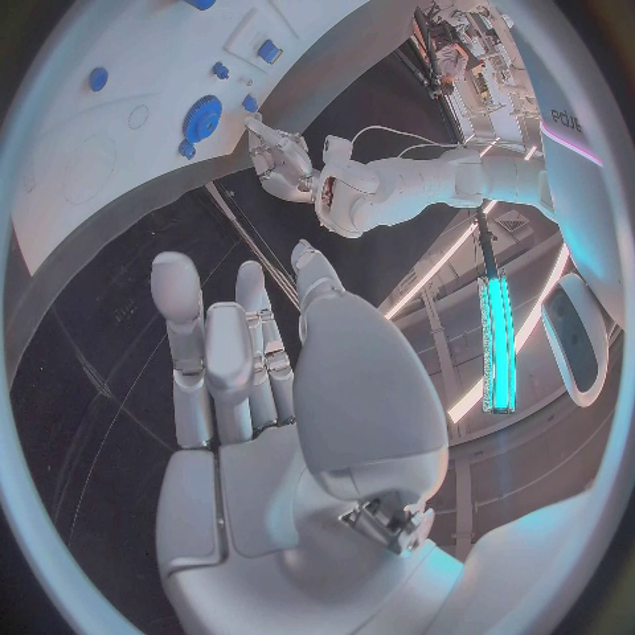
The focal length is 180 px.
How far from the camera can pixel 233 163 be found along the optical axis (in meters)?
0.357

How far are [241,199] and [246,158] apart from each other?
536mm

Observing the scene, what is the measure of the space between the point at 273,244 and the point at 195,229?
436 mm

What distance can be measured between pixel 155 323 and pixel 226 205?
615mm

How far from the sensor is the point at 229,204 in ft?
2.790

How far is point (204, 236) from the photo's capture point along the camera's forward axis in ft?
2.386

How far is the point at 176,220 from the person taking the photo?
0.610m

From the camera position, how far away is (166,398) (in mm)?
537

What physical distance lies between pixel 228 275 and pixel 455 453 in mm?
2155

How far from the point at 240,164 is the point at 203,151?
201 mm

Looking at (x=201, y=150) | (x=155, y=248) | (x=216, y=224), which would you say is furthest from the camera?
(x=216, y=224)

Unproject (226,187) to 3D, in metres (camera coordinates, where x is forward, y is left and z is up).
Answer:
(0.815, 0.462, 0.570)

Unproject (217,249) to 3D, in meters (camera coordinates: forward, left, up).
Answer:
(0.787, 0.463, 0.268)

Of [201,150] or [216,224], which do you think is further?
[216,224]

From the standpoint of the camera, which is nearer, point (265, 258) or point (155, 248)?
point (155, 248)

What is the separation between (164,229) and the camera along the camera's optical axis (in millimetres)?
569

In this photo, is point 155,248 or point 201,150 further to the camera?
point 155,248

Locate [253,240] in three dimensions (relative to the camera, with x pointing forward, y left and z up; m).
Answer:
(0.920, 0.319, 0.340)

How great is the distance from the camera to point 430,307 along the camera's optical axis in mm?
2387

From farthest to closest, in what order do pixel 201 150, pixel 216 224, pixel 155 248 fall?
1. pixel 216 224
2. pixel 155 248
3. pixel 201 150

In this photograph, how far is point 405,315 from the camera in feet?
9.411

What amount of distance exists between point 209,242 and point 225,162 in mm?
523

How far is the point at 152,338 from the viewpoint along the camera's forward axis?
52.3cm
